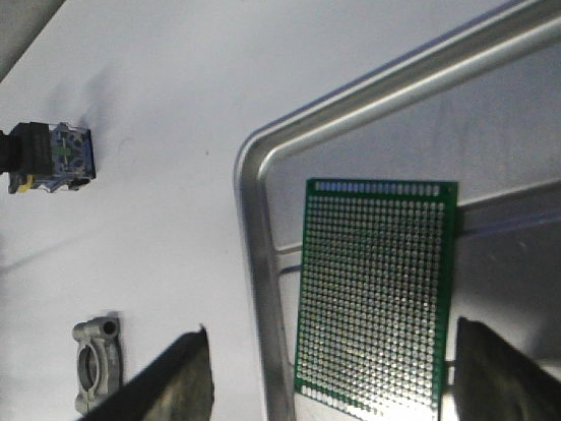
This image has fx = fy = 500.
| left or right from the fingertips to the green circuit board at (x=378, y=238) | right |
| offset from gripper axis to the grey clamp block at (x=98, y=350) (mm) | 128 left and 91 down |
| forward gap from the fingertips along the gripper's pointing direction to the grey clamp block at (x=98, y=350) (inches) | 5.5 |
